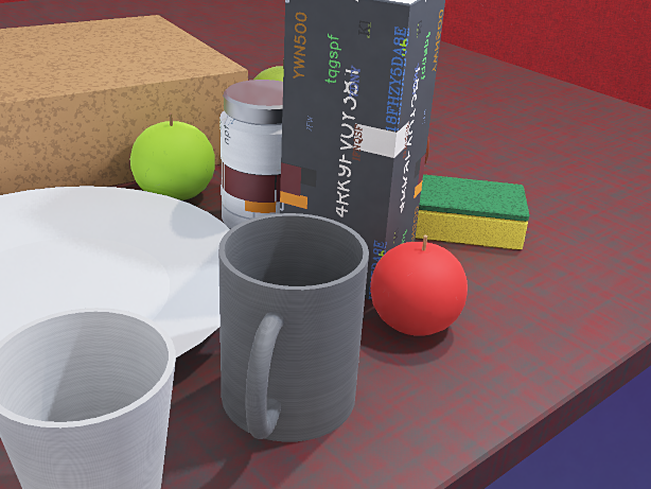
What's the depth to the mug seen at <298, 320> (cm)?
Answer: About 37.7 cm.
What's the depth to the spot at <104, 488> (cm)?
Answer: About 32.2 cm.
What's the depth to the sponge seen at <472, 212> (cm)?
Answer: About 59.9 cm.
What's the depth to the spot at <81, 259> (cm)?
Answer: About 55.8 cm.
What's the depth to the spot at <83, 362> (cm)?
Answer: About 36.7 cm.
